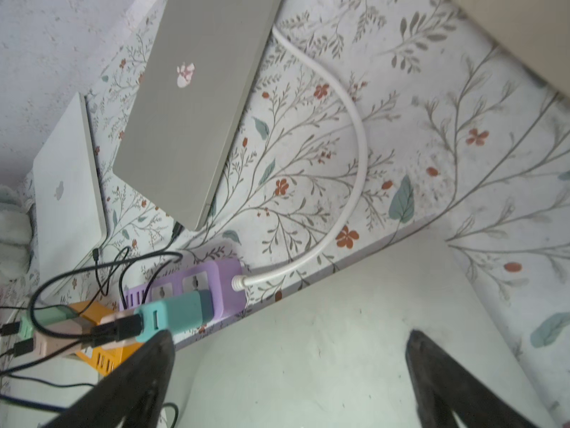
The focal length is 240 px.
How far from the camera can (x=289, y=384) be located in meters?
0.190

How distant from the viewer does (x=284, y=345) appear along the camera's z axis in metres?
0.196

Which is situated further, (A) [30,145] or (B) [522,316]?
(A) [30,145]

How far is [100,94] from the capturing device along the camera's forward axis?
44.5cm

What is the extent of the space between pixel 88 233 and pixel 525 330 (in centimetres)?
50.8

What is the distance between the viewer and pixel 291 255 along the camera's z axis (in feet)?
0.713

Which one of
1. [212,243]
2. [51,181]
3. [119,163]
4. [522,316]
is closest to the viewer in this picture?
[522,316]

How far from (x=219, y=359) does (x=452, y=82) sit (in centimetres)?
28.8

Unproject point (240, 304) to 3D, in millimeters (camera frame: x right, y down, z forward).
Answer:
(-42, 80, 228)

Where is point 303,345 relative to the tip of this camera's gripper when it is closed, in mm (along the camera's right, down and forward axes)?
(12, 46, 92)

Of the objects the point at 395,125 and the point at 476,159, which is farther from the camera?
the point at 395,125

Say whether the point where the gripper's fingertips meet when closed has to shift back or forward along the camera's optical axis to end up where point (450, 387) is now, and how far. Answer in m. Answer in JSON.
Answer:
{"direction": "back", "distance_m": 0.025}

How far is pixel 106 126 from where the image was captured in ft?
1.375

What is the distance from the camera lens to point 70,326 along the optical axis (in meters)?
0.291

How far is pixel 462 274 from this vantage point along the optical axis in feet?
0.478

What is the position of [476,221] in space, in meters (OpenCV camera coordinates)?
(0.126, 0.005, 0.154)

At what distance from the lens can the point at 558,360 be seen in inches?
5.15

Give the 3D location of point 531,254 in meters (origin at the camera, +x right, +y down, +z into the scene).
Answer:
(0.147, 0.022, 0.139)

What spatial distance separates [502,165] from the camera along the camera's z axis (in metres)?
0.150

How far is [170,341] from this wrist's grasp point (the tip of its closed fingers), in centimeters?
4.8

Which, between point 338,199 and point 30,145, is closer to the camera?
point 338,199

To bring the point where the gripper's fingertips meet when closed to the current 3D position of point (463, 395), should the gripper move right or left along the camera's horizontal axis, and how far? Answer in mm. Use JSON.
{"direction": "right", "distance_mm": 47}

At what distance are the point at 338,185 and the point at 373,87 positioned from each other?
81 millimetres

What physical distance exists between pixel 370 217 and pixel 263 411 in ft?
0.563

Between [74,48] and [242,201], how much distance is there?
0.473 metres

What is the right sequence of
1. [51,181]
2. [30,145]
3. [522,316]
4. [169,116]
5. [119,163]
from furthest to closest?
[30,145], [51,181], [119,163], [169,116], [522,316]

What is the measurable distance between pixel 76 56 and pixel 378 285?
2.055 feet
